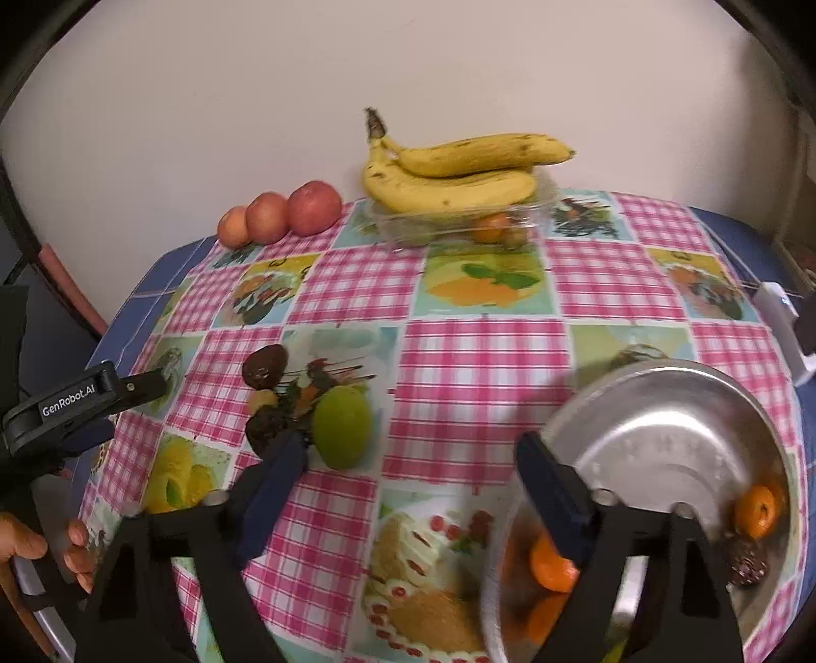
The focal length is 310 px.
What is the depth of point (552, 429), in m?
0.150
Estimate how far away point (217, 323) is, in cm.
32.3
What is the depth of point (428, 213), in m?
0.253
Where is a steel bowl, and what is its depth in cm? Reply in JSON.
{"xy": [661, 433], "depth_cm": 15.2}
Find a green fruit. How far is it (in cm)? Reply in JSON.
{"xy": [341, 422], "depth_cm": 18.2}
